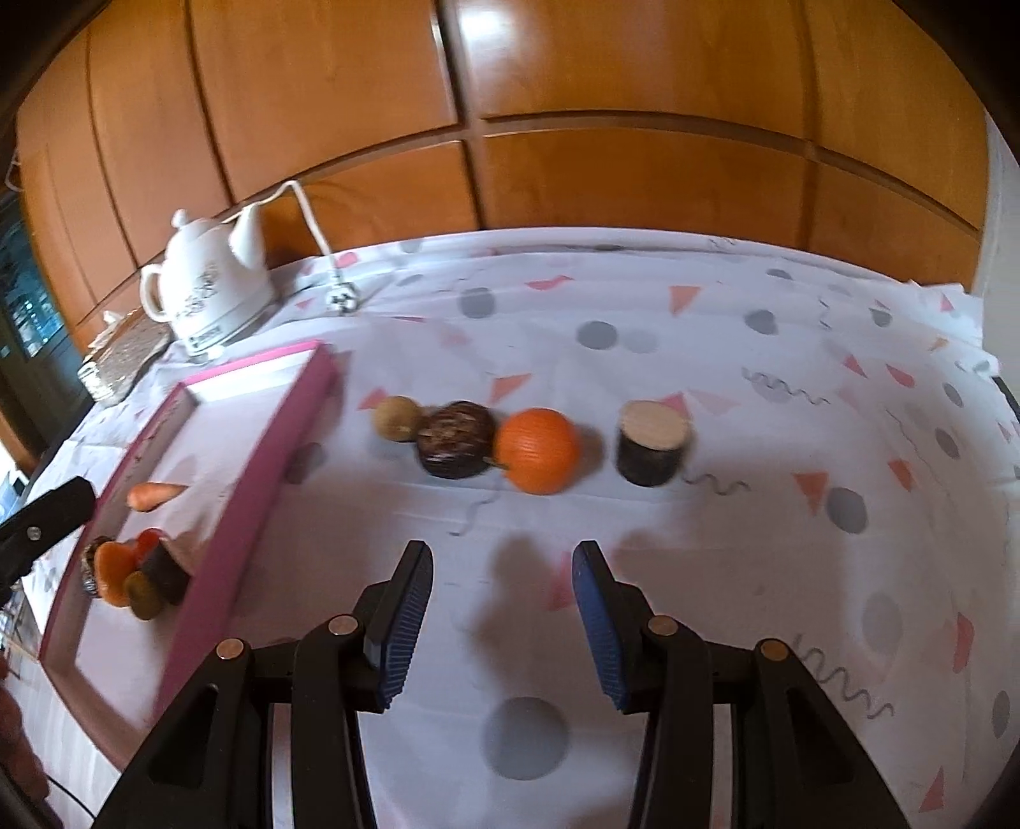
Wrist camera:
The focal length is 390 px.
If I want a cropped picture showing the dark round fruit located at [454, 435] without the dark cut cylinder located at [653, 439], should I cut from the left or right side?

right

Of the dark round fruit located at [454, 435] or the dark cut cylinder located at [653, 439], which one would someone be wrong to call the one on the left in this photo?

the dark cut cylinder

